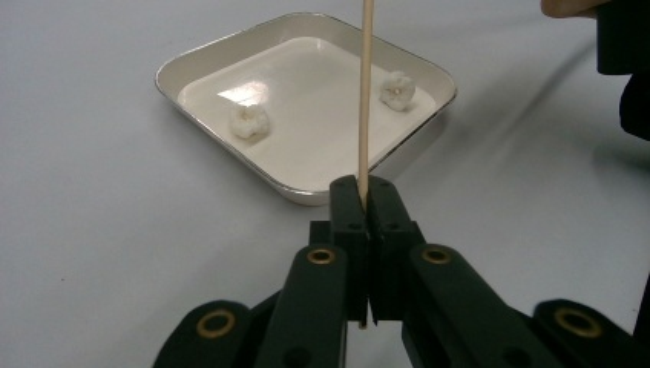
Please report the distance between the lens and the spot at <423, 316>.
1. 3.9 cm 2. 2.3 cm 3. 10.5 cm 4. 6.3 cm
4
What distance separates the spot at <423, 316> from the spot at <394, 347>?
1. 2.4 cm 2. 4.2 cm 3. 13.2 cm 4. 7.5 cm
4
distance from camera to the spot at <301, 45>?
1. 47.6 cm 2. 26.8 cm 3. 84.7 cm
2
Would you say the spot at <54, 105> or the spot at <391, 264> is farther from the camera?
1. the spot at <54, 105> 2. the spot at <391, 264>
1
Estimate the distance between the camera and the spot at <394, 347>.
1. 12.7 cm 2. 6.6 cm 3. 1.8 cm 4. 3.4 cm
1
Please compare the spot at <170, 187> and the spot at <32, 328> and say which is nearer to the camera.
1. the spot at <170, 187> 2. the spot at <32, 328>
2
